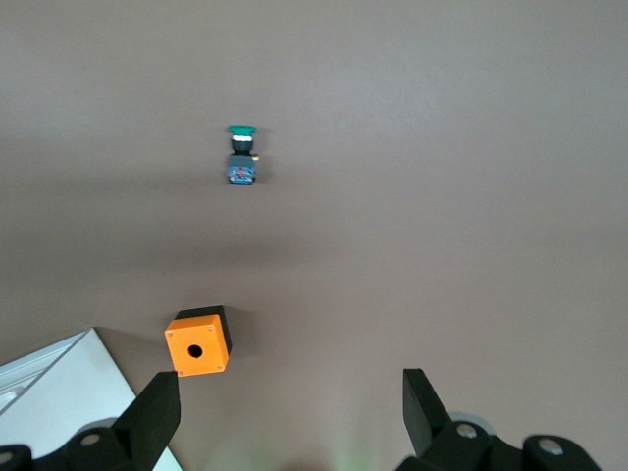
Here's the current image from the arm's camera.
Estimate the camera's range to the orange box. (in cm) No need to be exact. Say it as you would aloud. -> Fifty-five centimetres.
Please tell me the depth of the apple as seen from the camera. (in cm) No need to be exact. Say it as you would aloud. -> No apple visible.
